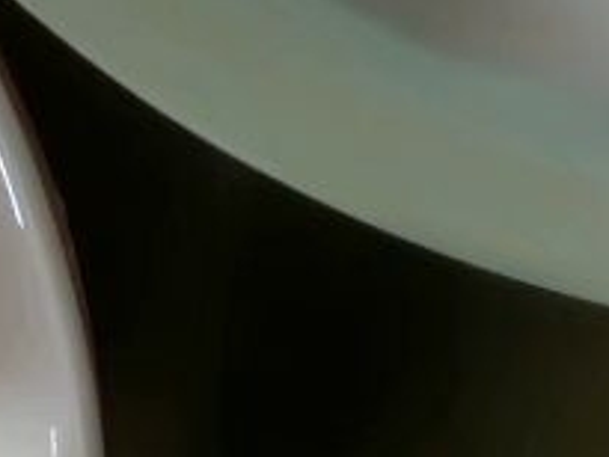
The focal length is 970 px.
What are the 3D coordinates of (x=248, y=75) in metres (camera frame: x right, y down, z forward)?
(-0.005, -0.014, 0.091)

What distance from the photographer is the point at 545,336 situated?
0.320 feet

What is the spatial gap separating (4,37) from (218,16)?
0.025 m

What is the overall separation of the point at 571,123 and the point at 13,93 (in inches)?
2.11

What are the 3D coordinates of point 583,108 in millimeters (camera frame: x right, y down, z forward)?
(23, -10, 92)

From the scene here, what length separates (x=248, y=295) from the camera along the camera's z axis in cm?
10.1

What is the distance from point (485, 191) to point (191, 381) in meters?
0.036

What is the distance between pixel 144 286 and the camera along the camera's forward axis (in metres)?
0.102

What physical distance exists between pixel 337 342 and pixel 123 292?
23mm

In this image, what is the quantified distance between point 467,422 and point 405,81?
0.111 ft

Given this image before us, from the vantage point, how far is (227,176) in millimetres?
98

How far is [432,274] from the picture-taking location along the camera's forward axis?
0.320 feet

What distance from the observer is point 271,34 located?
0.092m

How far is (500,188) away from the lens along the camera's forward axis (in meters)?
0.088

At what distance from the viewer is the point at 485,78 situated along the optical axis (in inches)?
3.66

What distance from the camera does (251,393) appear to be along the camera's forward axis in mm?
103

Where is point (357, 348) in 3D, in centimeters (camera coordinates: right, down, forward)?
(0.5, 1.2, 10.0)
